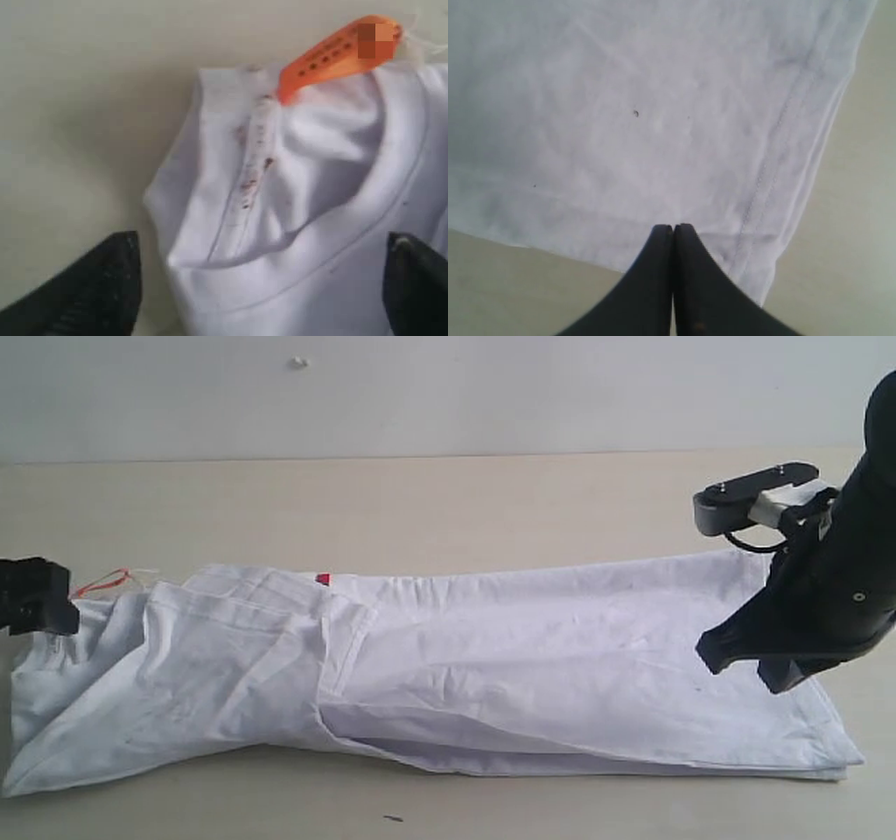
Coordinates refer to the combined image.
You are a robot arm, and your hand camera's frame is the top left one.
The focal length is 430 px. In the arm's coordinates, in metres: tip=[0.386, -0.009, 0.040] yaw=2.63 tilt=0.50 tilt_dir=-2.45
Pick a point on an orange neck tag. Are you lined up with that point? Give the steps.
Orange neck tag: at (342, 55)
Where the gripper would land: (241, 243)
Gap right in the picture: about 0.030 m
Gap up in the picture: about 0.067 m
Picture right, in the arm's axes = (cos(yaw), sin(yaw)) = (cos(2.63), sin(2.63)) = (-0.872, 0.490)
Picture up, in the arm's axes = (-sin(yaw), cos(yaw)) = (-0.490, -0.872)
Move = gap right * picture right + gap up * picture up = 0.030 * (-0.872, 0.490) + 0.067 * (-0.490, -0.872) = (-0.059, -0.044) m
Goal = tip + move = (0.386, -0.009) + (-0.059, -0.044) = (0.327, -0.053) m
Length of the move = sqrt((-0.059)^2 + (-0.044)^2) = 0.074 m
Lined up (within 0.02 m)? 0.074 >= 0.02, so no
